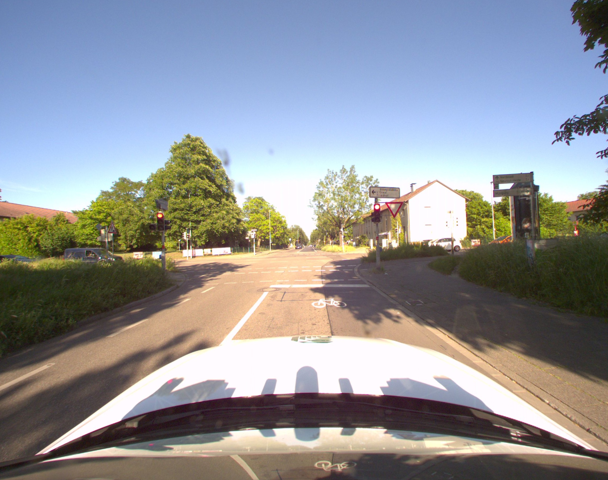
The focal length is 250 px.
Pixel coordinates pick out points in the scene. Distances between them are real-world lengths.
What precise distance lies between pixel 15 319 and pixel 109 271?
3.37m

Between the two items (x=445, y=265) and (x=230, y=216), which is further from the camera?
(x=230, y=216)

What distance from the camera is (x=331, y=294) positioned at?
710cm

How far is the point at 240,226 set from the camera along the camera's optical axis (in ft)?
108

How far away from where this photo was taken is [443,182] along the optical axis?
3807 centimetres

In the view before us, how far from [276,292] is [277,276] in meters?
3.65

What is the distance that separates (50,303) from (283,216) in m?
50.3

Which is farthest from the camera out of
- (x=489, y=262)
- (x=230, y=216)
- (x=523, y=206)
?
(x=230, y=216)

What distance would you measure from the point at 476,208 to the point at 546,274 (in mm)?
59637

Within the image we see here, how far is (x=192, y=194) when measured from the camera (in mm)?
32000

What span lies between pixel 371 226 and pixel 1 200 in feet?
255

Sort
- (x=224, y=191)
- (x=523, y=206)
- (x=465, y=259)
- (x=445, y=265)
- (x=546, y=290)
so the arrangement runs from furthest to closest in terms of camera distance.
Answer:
(x=224, y=191)
(x=523, y=206)
(x=445, y=265)
(x=465, y=259)
(x=546, y=290)

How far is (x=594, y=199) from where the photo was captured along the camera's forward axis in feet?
22.7

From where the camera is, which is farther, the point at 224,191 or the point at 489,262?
the point at 224,191

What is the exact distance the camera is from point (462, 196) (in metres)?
38.3

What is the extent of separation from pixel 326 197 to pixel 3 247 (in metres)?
42.2

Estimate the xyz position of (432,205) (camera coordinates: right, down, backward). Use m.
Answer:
(19.82, -5.24, -38.07)

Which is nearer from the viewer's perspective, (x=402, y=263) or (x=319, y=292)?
(x=319, y=292)

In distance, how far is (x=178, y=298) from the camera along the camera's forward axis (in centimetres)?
771

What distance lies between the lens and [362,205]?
119 feet

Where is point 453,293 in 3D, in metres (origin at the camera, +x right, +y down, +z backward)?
(3.92, 1.38, -6.43)

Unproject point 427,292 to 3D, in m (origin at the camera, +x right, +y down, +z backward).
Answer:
(3.38, 1.41, -6.72)

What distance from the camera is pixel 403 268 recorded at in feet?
37.5
